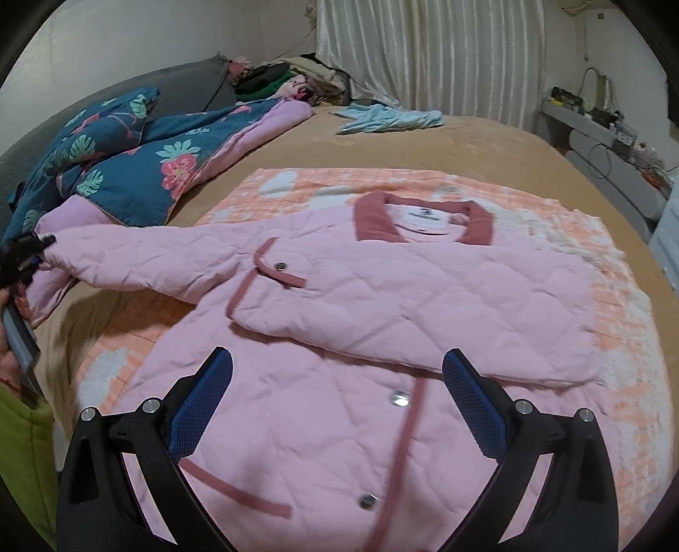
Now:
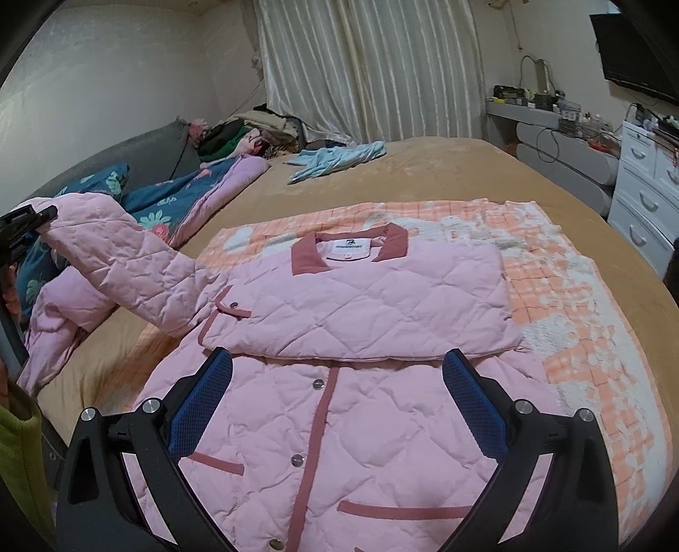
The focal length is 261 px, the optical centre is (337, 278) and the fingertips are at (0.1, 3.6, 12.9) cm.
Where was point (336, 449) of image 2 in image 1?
[420, 489]
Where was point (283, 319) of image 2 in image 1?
[355, 300]
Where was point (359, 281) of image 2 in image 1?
[452, 266]
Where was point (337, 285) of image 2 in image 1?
[426, 265]
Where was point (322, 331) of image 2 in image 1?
[412, 328]
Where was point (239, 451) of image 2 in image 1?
[284, 485]
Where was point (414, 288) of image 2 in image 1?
[515, 289]
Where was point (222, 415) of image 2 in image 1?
[256, 427]
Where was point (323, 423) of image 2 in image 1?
[404, 453]
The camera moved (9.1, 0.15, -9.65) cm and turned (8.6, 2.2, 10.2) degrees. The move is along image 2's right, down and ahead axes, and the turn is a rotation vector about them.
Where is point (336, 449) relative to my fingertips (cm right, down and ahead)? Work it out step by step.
In image 1: (420, 489)
Lens distortion: too large to triangulate
Estimated depth ≈ 22.0 cm
Right of the camera ≈ -0.1 cm
Down from the camera ≈ 17.1 cm
From the fingertips = (right, down, depth) - fingertips = (-0.1, 17.1, 22.0) - (0.1, 3.6, 12.9) = (-0.2, 13.5, 9.1) cm
Would the fingertips close on that exact spot? no
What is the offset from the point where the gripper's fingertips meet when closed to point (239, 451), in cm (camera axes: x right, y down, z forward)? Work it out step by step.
In image 1: (284, 485)
Lens distortion: too large to triangulate
Estimated depth ≈ 22.2 cm
Right of the camera ≈ -10.7 cm
Down from the camera ≈ 18.7 cm
From the fingertips = (right, down, depth) - fingertips = (-10.7, 18.7, 22.2) - (0.1, 3.6, 12.9) = (-10.8, 15.1, 9.3) cm
Would the fingertips close on that exact spot? no
